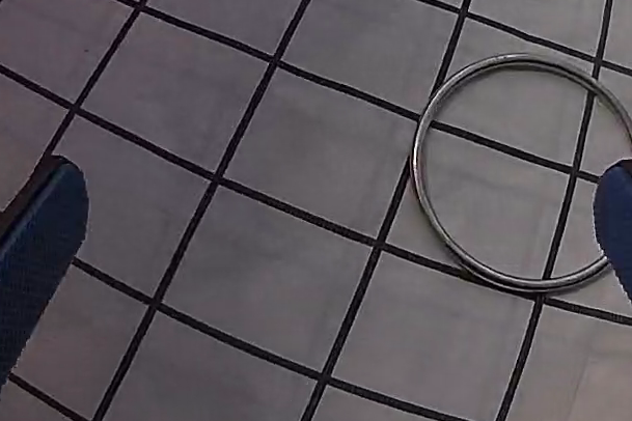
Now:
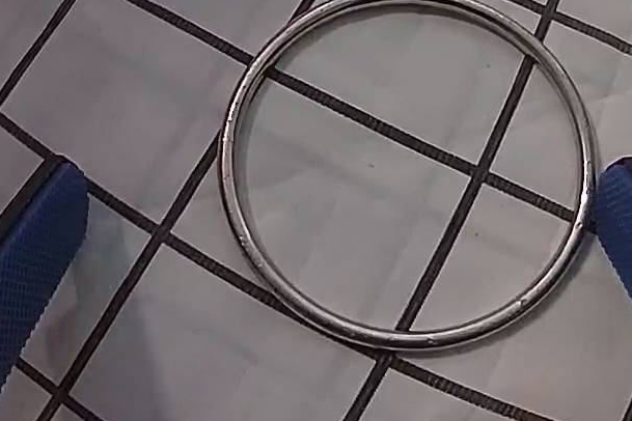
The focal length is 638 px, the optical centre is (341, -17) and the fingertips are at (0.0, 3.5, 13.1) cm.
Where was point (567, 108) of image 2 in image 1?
[622, 124]
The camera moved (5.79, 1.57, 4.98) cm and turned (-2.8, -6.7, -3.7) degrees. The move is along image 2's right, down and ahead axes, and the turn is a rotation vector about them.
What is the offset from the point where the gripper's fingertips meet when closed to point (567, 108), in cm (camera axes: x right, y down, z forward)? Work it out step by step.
Same point in image 1: (622, 124)
Lens distortion: too large to triangulate
Depth ~ 12.1 cm
Right of the camera ~ 4.6 cm
Down from the camera ~ 2.5 cm
Offset = (right, down, depth) - fingertips = (4.6, 2.5, 12.1) - (0.0, 3.5, 13.1) = (4.6, -1.0, -1.0) cm
Would the fingertips close on that exact spot? maybe
